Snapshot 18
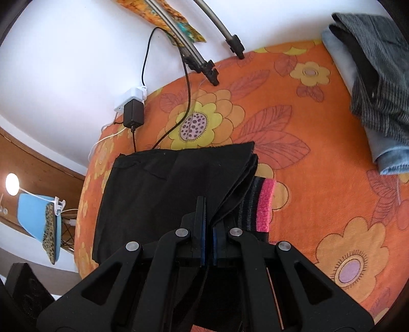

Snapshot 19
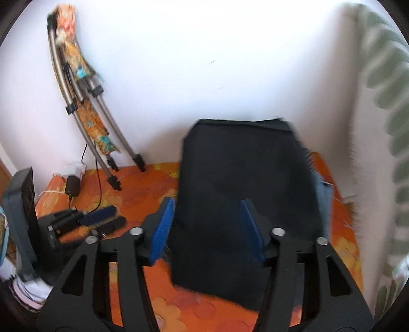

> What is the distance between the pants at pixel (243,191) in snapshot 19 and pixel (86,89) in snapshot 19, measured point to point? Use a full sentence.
The pants at pixel (243,191) in snapshot 19 and pixel (86,89) in snapshot 19 sit about 35.4 cm from each other.
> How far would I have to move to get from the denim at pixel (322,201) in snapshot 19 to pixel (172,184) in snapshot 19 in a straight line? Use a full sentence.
distance from the denim at pixel (322,201) in snapshot 19 to pixel (172,184) in snapshot 19 is roughly 32.3 cm
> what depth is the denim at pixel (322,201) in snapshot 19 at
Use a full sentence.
Measured from the camera, the denim at pixel (322,201) in snapshot 19 is 21.5 cm away.
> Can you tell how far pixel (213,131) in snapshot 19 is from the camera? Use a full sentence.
The image puts pixel (213,131) in snapshot 19 at a depth of 23.1 cm.
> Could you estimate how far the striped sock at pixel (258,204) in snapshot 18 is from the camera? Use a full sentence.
The camera sees the striped sock at pixel (258,204) in snapshot 18 at a depth of 12.9 cm.
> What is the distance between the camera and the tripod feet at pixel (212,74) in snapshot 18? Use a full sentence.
From where the picture was taken, the tripod feet at pixel (212,74) in snapshot 18 is about 24.4 cm away.
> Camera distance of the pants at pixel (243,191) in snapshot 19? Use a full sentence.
The image puts the pants at pixel (243,191) in snapshot 19 at a depth of 17.5 cm.
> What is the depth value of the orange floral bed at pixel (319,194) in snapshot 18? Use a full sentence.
In camera coordinates, the orange floral bed at pixel (319,194) in snapshot 18 has a depth of 12.1 cm.
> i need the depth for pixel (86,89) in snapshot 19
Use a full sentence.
Pixel (86,89) in snapshot 19 sits 23.6 cm from the camera.
